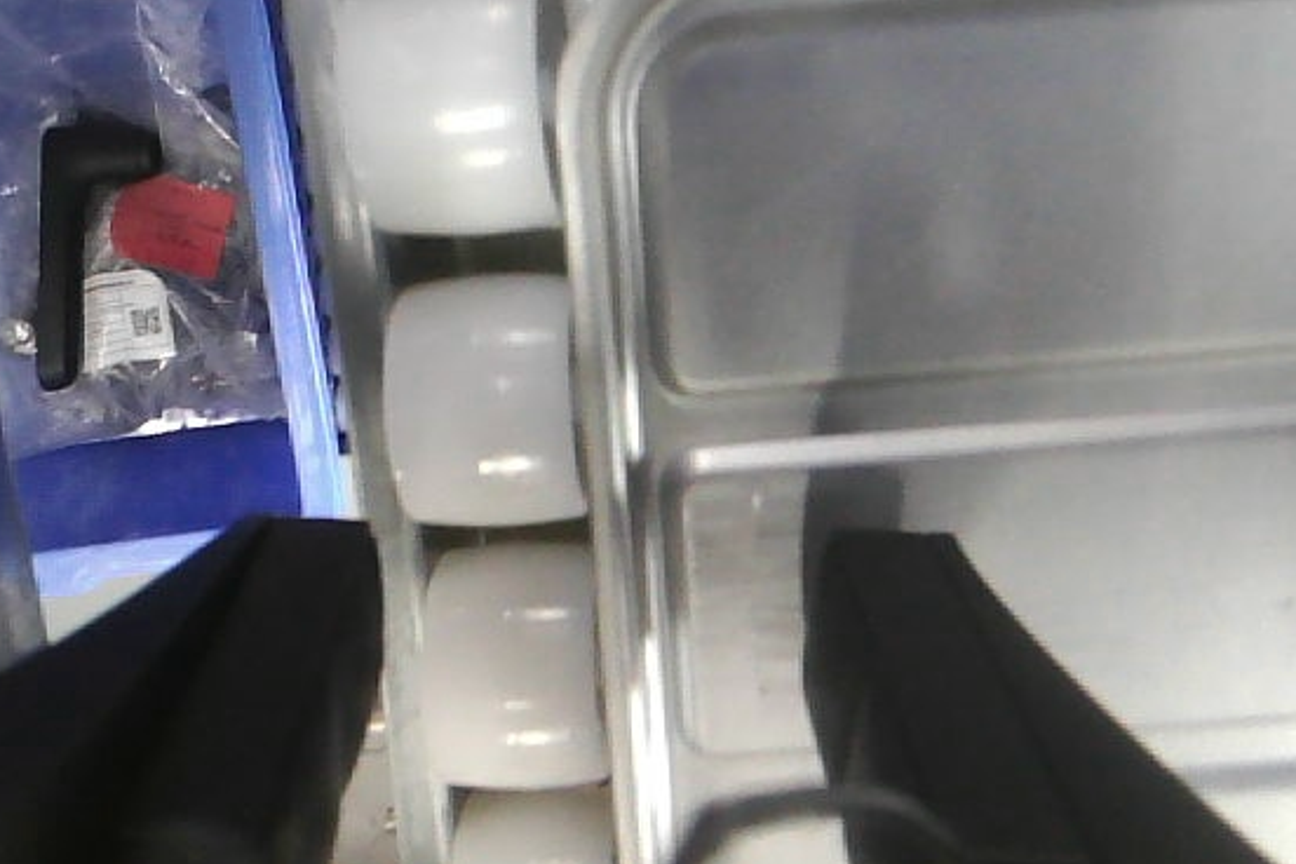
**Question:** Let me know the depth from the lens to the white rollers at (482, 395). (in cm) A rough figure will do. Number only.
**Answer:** 12

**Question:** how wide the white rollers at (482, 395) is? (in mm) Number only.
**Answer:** 21

